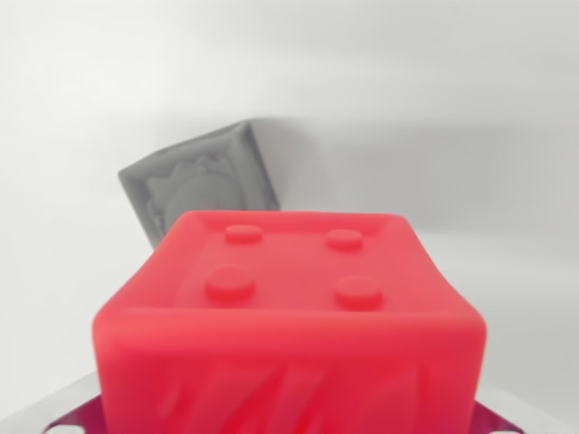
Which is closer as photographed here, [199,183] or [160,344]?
[160,344]

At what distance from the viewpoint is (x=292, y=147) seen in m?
0.247

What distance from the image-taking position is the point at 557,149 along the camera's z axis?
0.247 m

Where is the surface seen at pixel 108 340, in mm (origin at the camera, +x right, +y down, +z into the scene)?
(-27, 18, 66)

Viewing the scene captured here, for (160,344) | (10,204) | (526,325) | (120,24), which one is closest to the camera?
(160,344)

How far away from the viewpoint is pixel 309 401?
70 mm

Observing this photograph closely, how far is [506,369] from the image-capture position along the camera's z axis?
0.287 meters

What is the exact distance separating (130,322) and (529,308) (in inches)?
10.53

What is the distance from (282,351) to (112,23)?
8.68 inches

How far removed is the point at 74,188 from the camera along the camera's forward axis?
0.255 meters

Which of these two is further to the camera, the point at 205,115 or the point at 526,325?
the point at 526,325

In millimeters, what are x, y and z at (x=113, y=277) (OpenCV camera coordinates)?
(-108, 35, 270)

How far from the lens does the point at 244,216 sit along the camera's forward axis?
0.330ft

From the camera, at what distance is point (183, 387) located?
0.226 feet

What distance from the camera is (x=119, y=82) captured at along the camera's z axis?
238 mm

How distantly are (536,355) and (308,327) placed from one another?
10.69 inches

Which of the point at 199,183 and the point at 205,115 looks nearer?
the point at 199,183

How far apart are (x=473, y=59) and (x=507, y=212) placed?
8.6 cm

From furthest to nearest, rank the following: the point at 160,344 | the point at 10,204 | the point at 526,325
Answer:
the point at 526,325
the point at 10,204
the point at 160,344

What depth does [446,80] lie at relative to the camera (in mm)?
237

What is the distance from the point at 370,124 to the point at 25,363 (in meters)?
0.256

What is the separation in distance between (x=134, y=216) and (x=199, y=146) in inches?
3.38

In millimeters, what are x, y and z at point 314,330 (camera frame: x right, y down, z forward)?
(3, 16, 66)
